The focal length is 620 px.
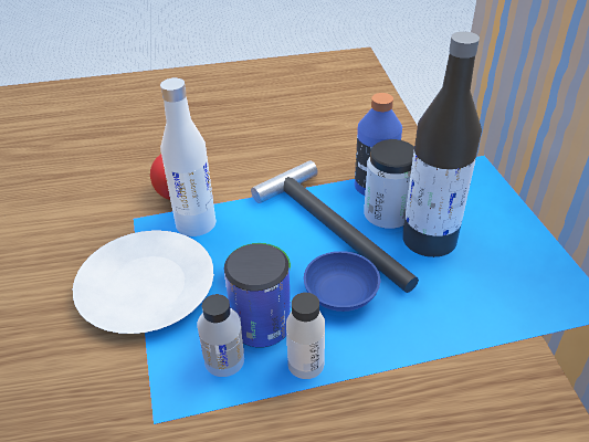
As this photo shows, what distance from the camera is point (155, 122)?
112.6 centimetres

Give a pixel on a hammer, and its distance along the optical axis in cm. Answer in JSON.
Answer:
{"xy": [333, 221], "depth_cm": 87.6}

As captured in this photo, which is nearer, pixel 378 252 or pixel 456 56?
pixel 456 56

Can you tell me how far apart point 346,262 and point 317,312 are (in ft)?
0.609

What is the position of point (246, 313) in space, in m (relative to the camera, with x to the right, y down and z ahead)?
(-0.054, 0.105, 0.697)

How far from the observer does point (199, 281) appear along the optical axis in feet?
2.652

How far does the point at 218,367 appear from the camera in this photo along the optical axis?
0.699 metres

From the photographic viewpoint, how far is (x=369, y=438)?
65.3 cm

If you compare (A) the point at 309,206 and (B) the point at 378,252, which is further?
(A) the point at 309,206

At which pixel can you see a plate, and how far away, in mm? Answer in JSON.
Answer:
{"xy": [143, 282], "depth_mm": 820}

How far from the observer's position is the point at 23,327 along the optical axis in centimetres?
77.1

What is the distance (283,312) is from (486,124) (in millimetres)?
822

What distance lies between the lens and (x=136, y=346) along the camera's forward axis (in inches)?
29.39

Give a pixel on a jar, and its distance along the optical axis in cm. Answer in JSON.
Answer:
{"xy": [388, 182], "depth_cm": 83.5}

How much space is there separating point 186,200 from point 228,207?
105 mm

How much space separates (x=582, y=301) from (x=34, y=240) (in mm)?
757

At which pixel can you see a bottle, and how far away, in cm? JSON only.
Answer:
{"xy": [186, 164], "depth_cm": 80.6}

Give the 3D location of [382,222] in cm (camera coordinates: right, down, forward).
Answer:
(12.6, 0.2, 88.4)

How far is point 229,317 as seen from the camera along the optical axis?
66.8 cm

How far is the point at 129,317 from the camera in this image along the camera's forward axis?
770 millimetres
